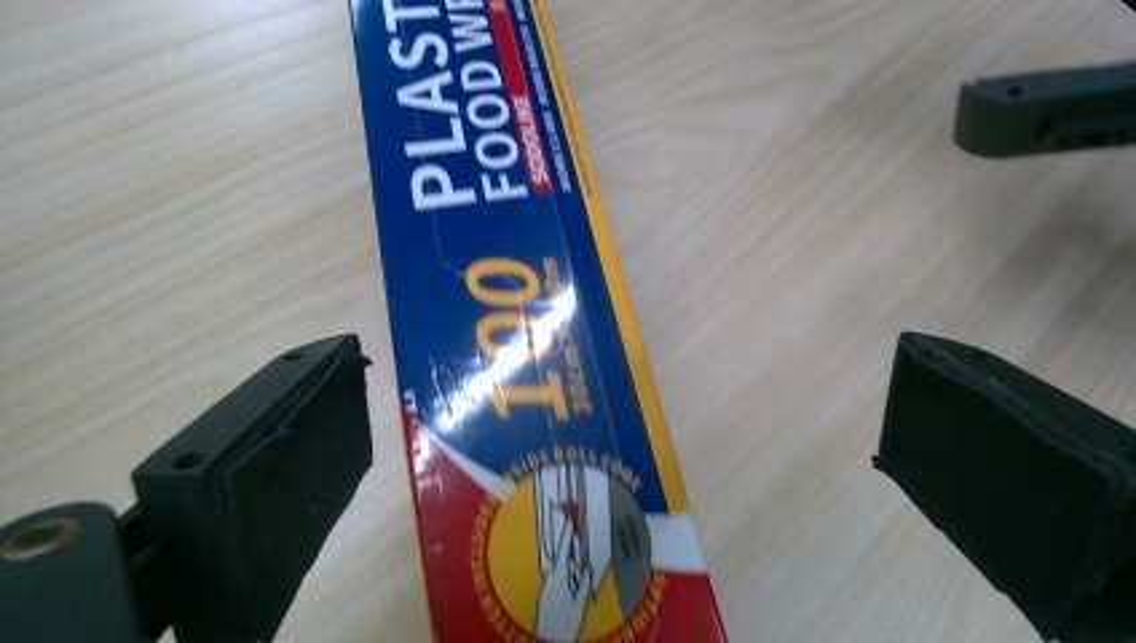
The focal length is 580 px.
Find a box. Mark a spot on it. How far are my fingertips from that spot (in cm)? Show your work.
Where the fingertips would meet: pixel (617, 360), depth ≈ 11.4 cm
Box: pixel (561, 550), depth ≈ 10.9 cm
Forward = object depth - fingertip depth = 10.9 - 11.4 = -0.5 cm
Right of the fingertips ≈ -1.1 cm
Down from the fingertips ≈ 3.5 cm
Distance = √(forward² + right² + down²) = √((-0.5)² + (-1.1)² + 3.5²) = 3.7 cm
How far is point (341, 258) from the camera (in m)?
0.18
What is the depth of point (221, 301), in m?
0.17
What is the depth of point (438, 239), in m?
0.13
